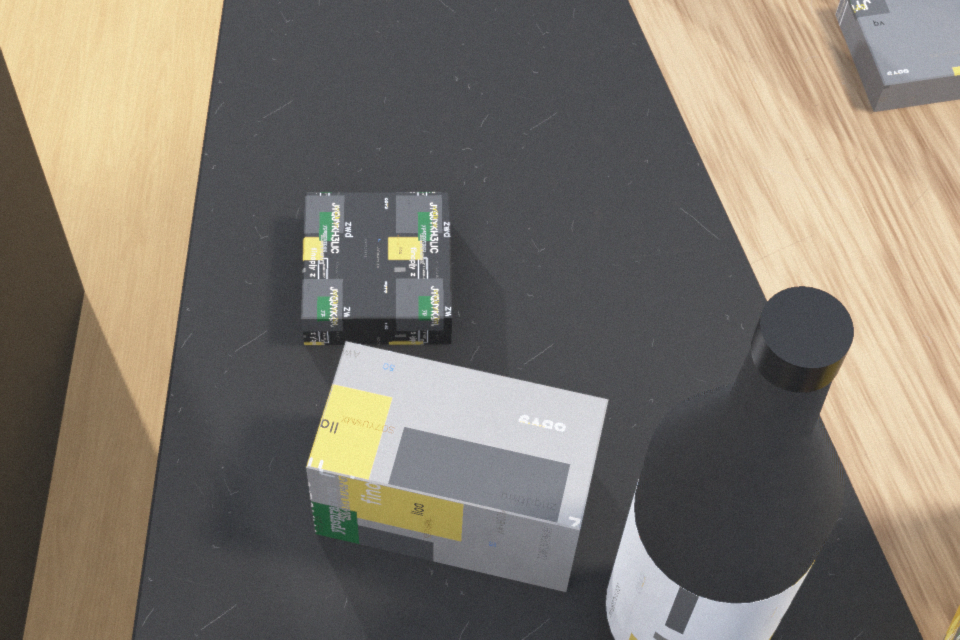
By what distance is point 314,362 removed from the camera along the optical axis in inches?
33.49

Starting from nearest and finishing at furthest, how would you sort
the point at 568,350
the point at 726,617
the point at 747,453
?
the point at 747,453
the point at 726,617
the point at 568,350

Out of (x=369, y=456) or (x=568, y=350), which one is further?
(x=568, y=350)

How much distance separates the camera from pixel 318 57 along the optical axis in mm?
949

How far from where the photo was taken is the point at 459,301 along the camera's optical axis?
872 millimetres

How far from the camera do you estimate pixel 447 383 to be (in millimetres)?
758

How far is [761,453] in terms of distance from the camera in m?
0.57

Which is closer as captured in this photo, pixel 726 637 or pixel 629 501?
pixel 726 637

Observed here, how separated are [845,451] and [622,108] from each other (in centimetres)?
23.8

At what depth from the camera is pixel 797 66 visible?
0.96m

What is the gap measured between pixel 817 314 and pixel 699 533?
114mm

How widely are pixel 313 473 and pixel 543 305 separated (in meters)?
0.19

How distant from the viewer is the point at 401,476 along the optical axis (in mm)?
734

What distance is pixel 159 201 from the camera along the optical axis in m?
1.62

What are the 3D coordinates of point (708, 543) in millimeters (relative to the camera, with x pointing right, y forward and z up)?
(84, 601, -82)

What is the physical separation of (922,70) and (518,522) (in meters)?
0.38

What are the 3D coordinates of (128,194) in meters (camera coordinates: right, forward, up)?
(-0.347, 1.622, 0.124)

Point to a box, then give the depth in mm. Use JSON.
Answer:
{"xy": [454, 465], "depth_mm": 737}
